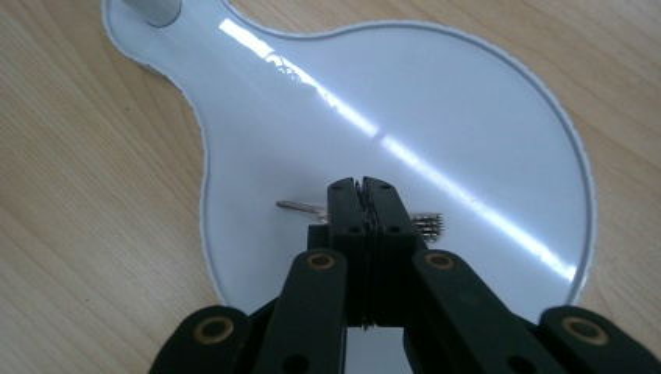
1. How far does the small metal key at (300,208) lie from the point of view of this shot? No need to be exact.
about 15 cm
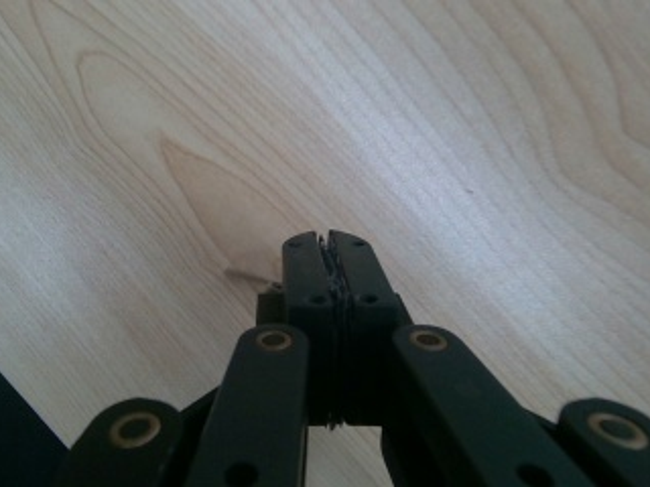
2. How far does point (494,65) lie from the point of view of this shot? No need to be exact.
about 16 cm
